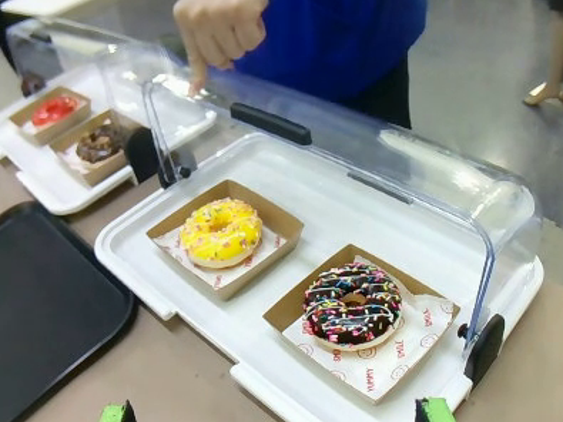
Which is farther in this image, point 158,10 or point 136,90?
point 158,10

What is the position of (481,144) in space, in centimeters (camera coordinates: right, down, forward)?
(92.2, -31.9, 226.2)

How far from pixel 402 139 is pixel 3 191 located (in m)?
0.670

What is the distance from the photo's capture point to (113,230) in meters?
0.627

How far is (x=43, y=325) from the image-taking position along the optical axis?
21.69 inches

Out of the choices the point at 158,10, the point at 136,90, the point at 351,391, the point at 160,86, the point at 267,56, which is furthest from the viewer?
the point at 158,10

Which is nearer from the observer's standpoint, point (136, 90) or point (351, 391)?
point (351, 391)

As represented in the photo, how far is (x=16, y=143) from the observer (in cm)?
87.9

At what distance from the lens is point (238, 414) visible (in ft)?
1.468

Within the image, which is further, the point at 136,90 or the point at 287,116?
the point at 136,90

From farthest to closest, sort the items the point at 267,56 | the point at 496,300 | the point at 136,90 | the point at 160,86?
1. the point at 267,56
2. the point at 136,90
3. the point at 160,86
4. the point at 496,300

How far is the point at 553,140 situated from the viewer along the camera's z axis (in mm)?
2222

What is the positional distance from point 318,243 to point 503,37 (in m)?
3.214

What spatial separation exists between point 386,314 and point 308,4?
485 mm

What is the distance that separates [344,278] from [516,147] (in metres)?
2.043

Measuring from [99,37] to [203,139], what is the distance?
0.813ft

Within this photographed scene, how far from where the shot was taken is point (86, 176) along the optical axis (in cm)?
72.6

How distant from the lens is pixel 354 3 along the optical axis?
71.9 cm

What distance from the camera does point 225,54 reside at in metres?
0.462

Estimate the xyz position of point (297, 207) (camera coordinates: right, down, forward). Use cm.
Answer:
(1.9, -0.5, 64.2)

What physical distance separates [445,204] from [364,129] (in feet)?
0.349

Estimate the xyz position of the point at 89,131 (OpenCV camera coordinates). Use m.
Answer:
(-0.332, -0.139, 0.843)

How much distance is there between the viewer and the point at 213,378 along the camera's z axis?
479mm
